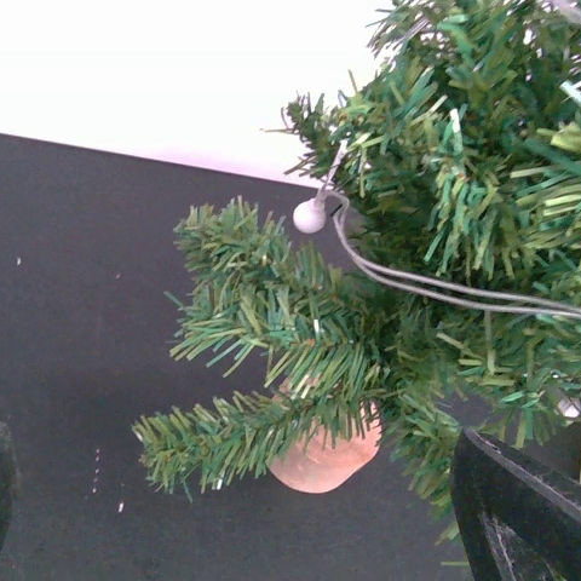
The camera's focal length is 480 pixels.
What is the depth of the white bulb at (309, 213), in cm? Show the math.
Real span ~ 1.5 cm
Opposite edges: (309, 200), (309, 233)
Span in the image = 233 - 200 = 33 px
Depth = focal length * real span / span in the image = 480 * 1.5 / 33 = 21.8 cm
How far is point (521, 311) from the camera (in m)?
0.113
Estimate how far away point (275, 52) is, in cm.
52.8
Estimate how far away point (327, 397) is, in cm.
25.8
